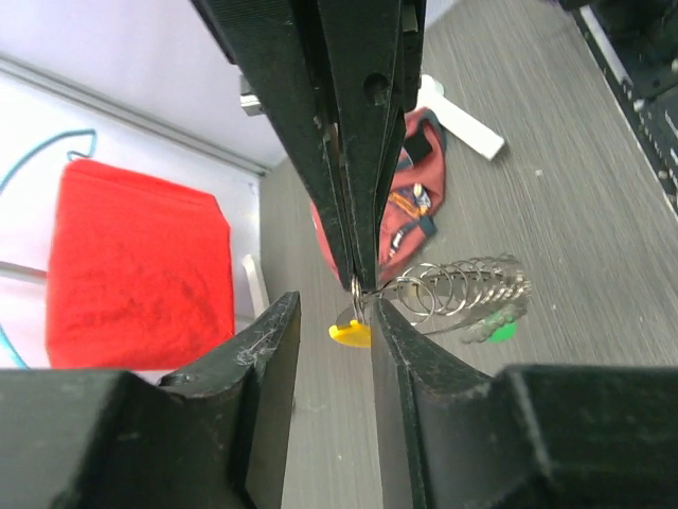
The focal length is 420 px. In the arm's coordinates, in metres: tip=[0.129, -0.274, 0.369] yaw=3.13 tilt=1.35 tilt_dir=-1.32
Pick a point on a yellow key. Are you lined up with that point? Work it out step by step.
Yellow key: pixel (358, 334)
Spot straight below the gripper: (640, 364)
Offset right in the picture ≈ -0.029 m
Offset up in the picture ≈ -0.003 m
Picture right, in the arm's axes = (cos(yaw), sin(yaw)) = (cos(3.13), sin(3.13)) = (-1.000, 0.012)
Picture up, in the arm's axes = (-sin(yaw), cos(yaw)) = (-0.012, -1.000)
Move = offset right × picture right + offset up × picture up = -0.029 × (-1.000, 0.012) + (-0.003) × (-0.012, -1.000) = (0.029, 0.003) m
Target = tip + move = (0.129, -0.274) + (0.029, 0.003) = (0.158, -0.271) m
Distance to move = √(0.029² + 0.003²) = 0.029 m
Lined up (within 0.02 m)? 0.029 ≥ 0.02, so no
